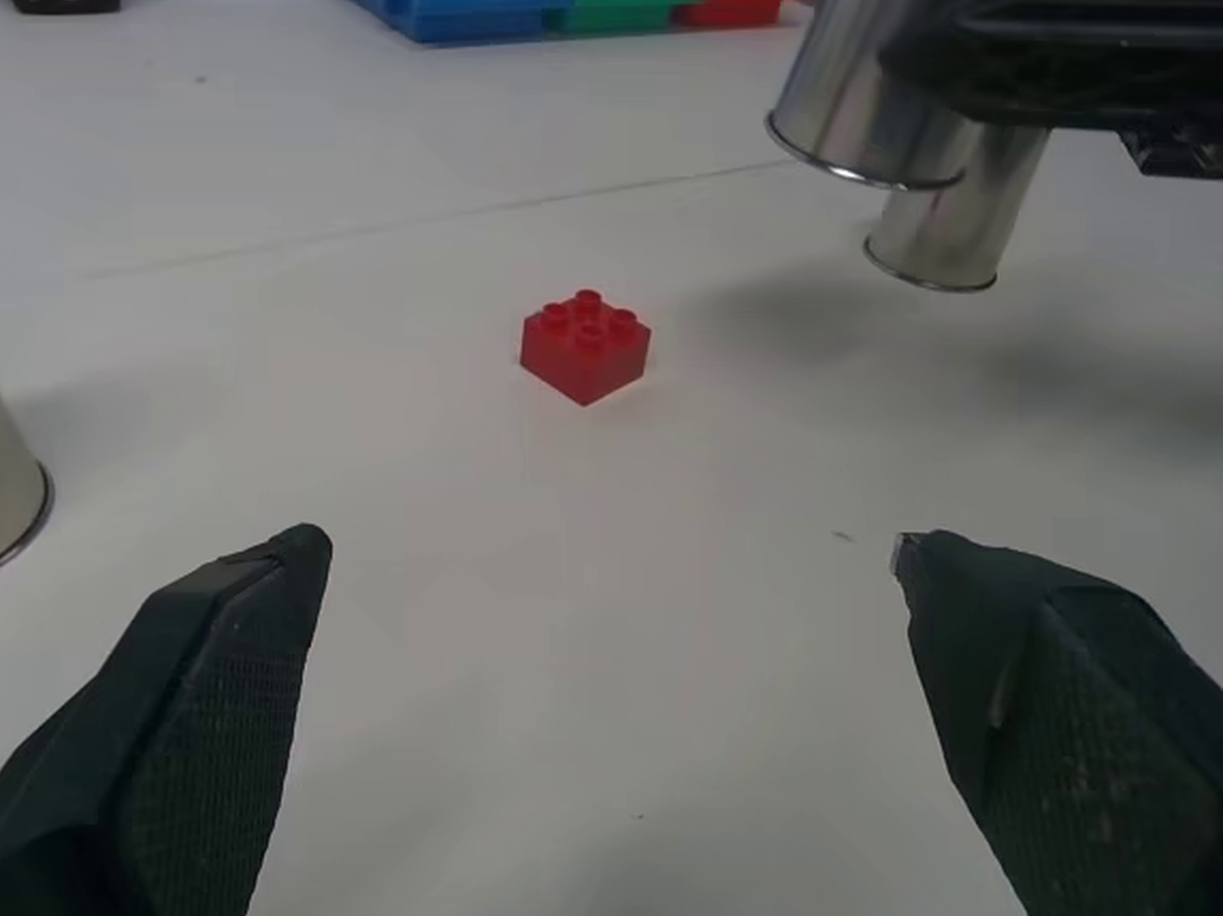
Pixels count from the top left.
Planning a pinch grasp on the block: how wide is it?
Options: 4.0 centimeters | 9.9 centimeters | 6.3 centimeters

4.0 centimeters

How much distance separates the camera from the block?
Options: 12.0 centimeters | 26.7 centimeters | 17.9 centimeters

26.7 centimeters

